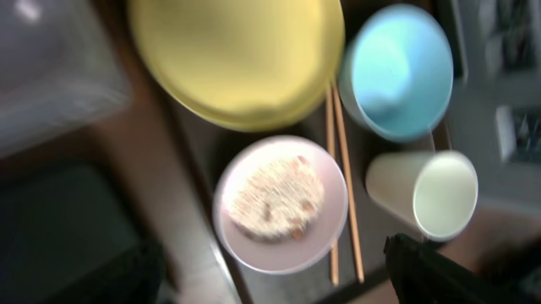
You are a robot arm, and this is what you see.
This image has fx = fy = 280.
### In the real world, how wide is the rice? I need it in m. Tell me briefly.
0.080 m

